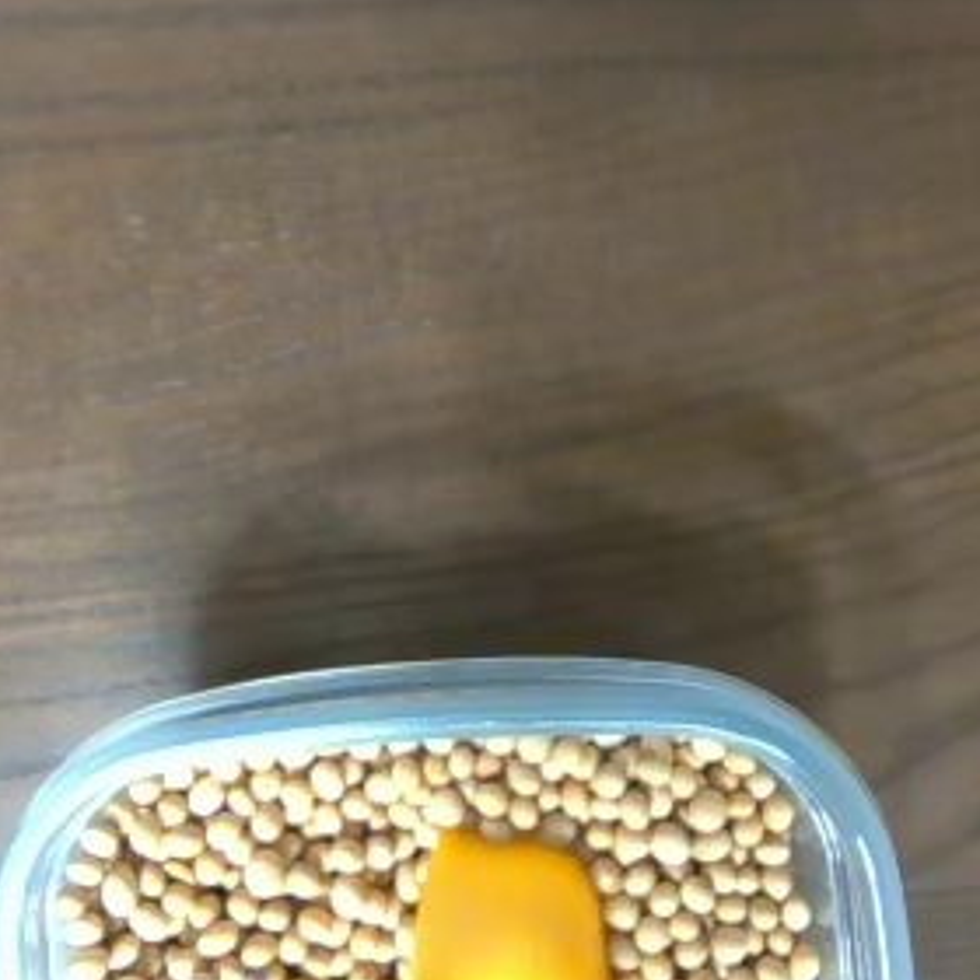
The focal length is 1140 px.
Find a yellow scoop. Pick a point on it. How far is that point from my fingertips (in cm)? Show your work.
Where the fingertips would meet: pixel (417, 862), depth ≈ 9.5 cm
Yellow scoop: pixel (512, 960), depth ≈ 19.1 cm
Forward = object depth - fingertip depth = 19.1 - 9.5 = 9.6 cm
Right of the fingertips ≈ 1.6 cm
Down from the fingertips ≈ 5.2 cm
Distance = √(forward² + right² + down²) = √(9.6² + 1.6² + 5.2²) = 11.0 cm
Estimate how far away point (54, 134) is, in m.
0.270
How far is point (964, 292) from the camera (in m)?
0.259
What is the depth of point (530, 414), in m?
0.265
